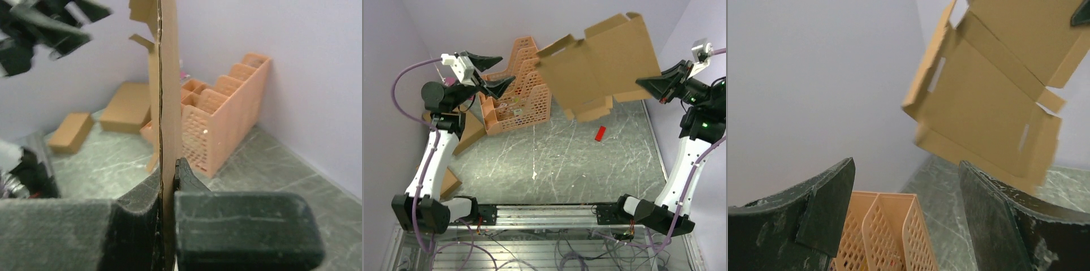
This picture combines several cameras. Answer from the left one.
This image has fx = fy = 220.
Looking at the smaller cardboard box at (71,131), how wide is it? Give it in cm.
It's about 11.5 cm across.
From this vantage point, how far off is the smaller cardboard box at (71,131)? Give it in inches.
Close to 33.5 in.
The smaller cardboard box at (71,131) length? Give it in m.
Roughly 0.196 m.
